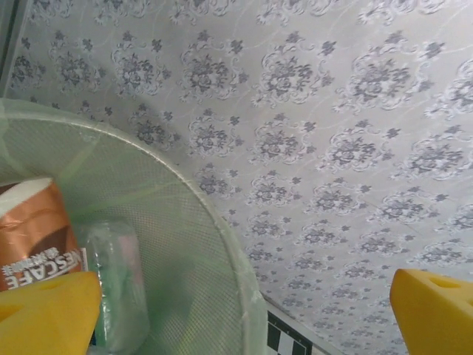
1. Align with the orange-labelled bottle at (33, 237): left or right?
left
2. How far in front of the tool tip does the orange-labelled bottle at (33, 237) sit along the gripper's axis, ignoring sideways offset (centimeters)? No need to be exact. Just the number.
9
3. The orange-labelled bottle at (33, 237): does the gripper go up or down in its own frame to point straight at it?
down
